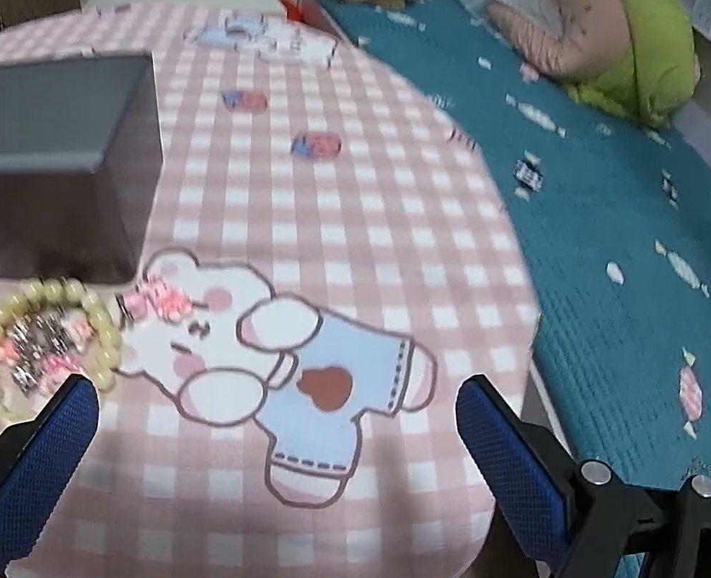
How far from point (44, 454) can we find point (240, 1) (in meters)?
1.430

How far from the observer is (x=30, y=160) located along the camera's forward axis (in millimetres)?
206

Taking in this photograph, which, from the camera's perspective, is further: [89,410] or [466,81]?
[466,81]

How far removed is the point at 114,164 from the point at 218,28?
0.278m

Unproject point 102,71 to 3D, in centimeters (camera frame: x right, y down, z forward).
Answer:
(-12.3, -10.9, 17.6)

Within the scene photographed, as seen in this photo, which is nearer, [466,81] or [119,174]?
[119,174]

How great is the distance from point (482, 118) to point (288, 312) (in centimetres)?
83.9

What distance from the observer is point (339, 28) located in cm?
106.6

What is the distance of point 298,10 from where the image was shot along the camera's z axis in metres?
1.300

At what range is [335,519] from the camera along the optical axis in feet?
0.474

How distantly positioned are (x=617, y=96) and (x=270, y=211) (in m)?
1.285

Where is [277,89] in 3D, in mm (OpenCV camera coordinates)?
(-52, -142, 291)

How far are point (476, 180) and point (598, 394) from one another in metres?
0.431

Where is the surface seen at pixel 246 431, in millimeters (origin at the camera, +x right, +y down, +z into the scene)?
(-39, 53, 156)

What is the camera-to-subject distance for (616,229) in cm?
76.9

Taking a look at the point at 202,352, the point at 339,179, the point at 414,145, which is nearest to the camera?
the point at 202,352

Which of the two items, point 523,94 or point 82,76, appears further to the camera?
point 523,94

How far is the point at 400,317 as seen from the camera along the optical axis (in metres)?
0.200

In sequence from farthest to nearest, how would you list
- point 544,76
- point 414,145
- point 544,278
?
point 544,76 → point 544,278 → point 414,145

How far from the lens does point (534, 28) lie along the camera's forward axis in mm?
1117

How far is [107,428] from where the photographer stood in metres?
0.143

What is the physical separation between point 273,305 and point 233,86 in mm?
184

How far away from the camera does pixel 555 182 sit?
80.5cm
